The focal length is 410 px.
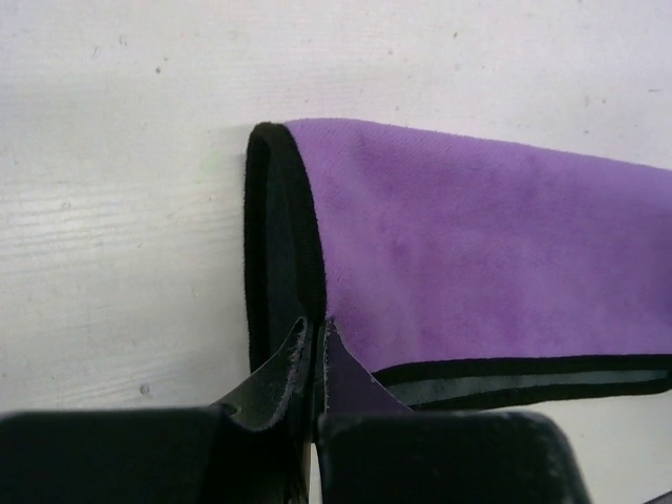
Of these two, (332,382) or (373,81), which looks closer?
(332,382)

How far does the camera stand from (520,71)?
0.25 m

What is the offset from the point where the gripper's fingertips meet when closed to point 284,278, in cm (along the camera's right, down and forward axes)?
(-1.8, -1.4, 3.1)

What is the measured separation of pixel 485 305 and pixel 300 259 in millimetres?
124

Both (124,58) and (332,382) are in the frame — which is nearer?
(332,382)

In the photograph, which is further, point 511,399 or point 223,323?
point 511,399

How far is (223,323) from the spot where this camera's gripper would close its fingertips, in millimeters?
63

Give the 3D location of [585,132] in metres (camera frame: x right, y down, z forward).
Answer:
(0.157, -0.079, 0.262)

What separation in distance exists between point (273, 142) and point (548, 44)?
0.20 meters

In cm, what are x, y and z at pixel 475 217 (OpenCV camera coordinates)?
(7.2, -2.1, 22.4)

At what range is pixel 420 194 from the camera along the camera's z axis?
209 millimetres

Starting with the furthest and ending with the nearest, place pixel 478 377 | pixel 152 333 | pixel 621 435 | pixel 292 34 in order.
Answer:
pixel 621 435
pixel 478 377
pixel 292 34
pixel 152 333

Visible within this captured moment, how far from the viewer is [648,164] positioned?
0.28m

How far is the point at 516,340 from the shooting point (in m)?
0.23

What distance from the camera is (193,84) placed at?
7.46 inches

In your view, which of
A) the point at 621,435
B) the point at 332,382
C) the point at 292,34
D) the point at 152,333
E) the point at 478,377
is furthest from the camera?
the point at 621,435

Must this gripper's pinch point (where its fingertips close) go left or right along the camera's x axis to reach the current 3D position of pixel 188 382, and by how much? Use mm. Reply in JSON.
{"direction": "left", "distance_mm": 62}

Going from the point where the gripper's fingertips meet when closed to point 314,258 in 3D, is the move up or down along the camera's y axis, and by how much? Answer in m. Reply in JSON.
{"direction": "up", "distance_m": 0.023}

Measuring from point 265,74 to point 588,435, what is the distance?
0.28m

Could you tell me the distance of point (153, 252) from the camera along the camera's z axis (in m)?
0.18

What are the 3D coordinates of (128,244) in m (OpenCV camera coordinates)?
(-0.094, -0.005, 0.179)

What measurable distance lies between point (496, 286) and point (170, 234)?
0.566 ft

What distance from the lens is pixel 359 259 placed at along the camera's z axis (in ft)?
0.62

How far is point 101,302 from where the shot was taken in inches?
6.87

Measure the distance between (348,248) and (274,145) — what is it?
2.14 inches

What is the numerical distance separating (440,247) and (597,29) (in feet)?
0.64

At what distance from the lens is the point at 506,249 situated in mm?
232
